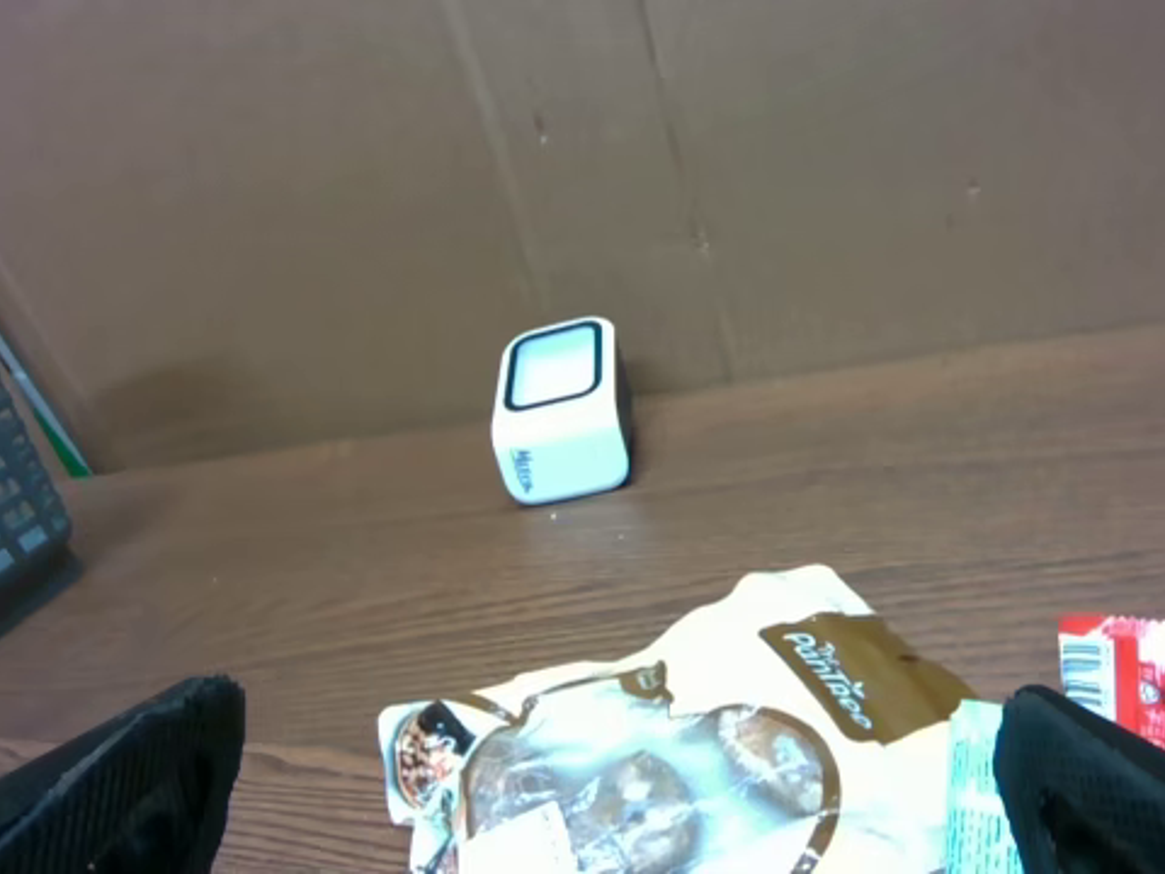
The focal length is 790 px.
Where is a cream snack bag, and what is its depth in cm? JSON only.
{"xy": [736, 751], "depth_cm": 28.8}
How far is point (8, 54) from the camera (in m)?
0.710
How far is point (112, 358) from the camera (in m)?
0.862
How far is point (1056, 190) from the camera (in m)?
0.515
